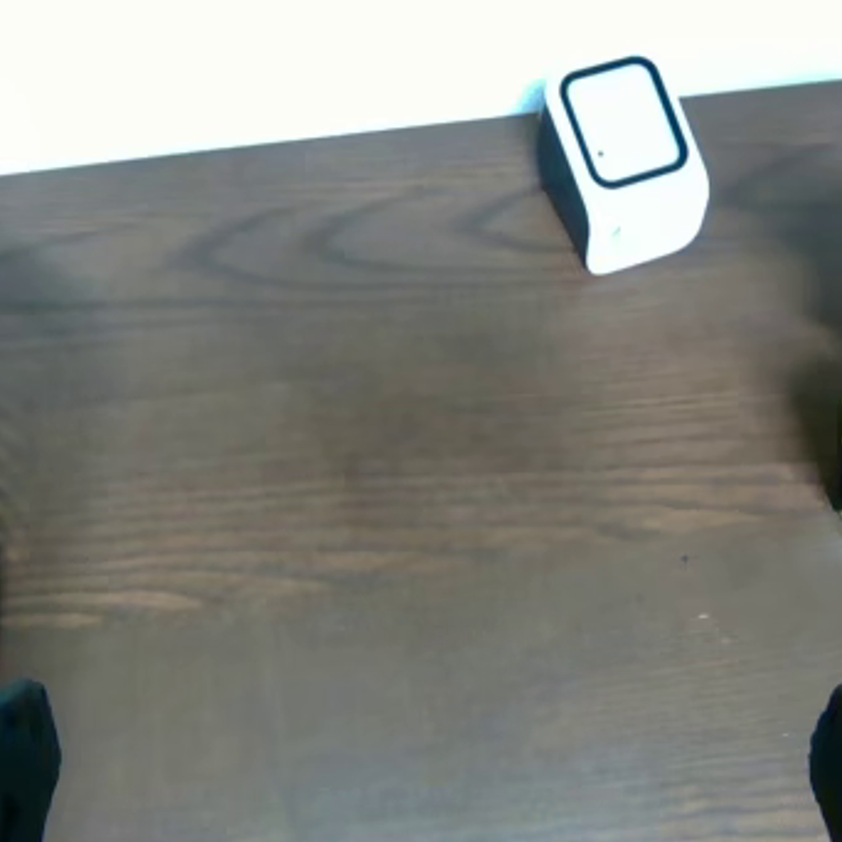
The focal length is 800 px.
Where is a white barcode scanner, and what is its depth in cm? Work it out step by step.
Location: (624, 171)
Edges: (588, 66), (651, 258)
Apparent size = √((651 − 588)² + (258 − 66)²) = 202 px
Actual size ≈ 13.4 cm
Depth = focal length × actual size / apparent size = 800 × 13.4 / 202 = 53.1 cm
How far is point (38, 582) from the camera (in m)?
0.481
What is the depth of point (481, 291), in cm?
56.5
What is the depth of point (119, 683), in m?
0.457
